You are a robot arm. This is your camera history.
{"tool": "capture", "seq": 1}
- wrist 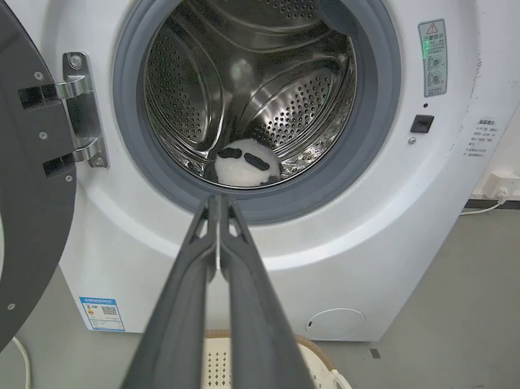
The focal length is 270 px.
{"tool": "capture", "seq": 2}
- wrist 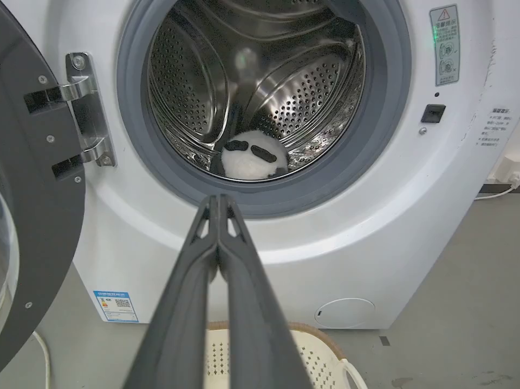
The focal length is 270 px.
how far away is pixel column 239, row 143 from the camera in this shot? 0.534 m.
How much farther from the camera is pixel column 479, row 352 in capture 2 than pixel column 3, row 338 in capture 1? 0.342 m.
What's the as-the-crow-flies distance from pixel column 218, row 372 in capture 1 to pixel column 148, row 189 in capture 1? 0.347 m.
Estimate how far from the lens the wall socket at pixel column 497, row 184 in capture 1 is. 1.048 m.
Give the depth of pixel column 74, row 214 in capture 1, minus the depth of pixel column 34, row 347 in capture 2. -0.143 m.
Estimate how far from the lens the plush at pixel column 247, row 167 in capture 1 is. 0.526 m.
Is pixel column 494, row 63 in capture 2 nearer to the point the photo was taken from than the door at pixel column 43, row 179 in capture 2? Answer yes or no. No.
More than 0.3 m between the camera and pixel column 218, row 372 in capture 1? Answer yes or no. Yes.
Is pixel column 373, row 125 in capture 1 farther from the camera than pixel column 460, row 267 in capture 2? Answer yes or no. No.
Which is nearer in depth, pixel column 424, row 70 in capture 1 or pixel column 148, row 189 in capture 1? Pixel column 424, row 70 in capture 1.
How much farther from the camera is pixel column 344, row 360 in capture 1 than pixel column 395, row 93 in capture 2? 0.256 m.
